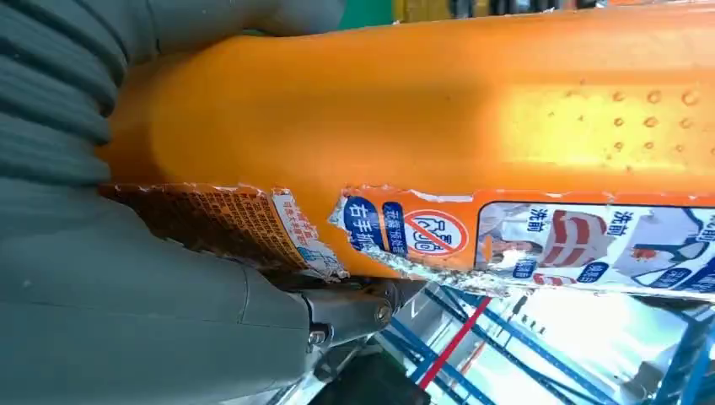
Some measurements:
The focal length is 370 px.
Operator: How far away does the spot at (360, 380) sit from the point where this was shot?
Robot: roughly 59.9 in
